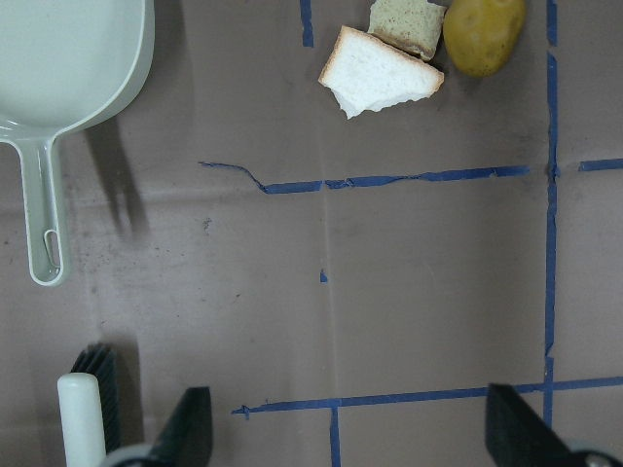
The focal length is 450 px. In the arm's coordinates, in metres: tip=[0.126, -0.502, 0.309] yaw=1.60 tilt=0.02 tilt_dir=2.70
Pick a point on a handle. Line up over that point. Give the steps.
Handle: at (44, 208)
Where the gripper would land: (323, 260)
Offset right in the picture ≈ -0.241 m
Offset up in the picture ≈ 0.064 m
Picture right, in the arm's axes = (cos(yaw), sin(yaw)) = (cos(1.60), sin(1.60)) = (-0.029, 1.000)
Picture up, in the arm's axes = (-sin(yaw), cos(yaw)) = (-1.000, -0.029)
Move = offset right · picture right + offset up · picture up = -0.241 · (-0.029, 1.000) + 0.064 · (-1.000, -0.029) = (-0.057, -0.243) m
Goal = tip + move = (0.126, -0.502) + (-0.057, -0.243) = (0.069, -0.745) m
Distance to move = √((-0.057)² + (-0.243)²) = 0.250 m
Lined up before moving (within 0.02 m)? 0.250 ≥ 0.02, so no
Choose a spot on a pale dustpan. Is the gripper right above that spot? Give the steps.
Pale dustpan: at (76, 55)
Where the gripper would land: (323, 260)
Offset right in the picture ≈ -0.236 m
Offset up in the picture ≈ 0.210 m
Picture right, in the arm's axes = (cos(yaw), sin(yaw)) = (cos(1.60), sin(1.60)) = (-0.029, 1.000)
Picture up, in the arm's axes = (-sin(yaw), cos(yaw)) = (-1.000, -0.029)
Move = offset right · picture right + offset up · picture up = -0.236 · (-0.029, 1.000) + 0.210 · (-1.000, -0.029) = (-0.203, -0.242) m
Goal = tip + move = (0.126, -0.502) + (-0.203, -0.242) = (-0.077, -0.744) m
Distance to move = √((-0.203)² + (-0.242)²) = 0.316 m
Lined up (within 0.02 m)? 0.316 ≥ 0.02, so no
